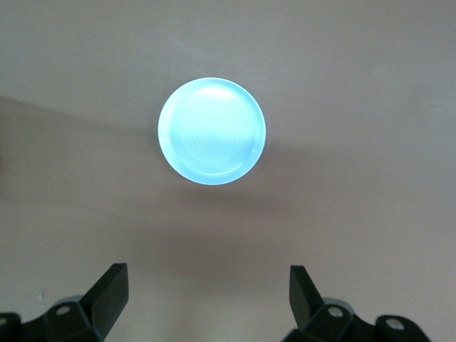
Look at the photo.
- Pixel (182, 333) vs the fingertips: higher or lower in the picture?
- lower
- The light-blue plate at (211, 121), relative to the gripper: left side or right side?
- left
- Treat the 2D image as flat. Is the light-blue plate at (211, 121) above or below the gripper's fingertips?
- above
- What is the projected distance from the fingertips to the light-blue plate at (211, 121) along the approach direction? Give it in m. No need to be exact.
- 0.34 m
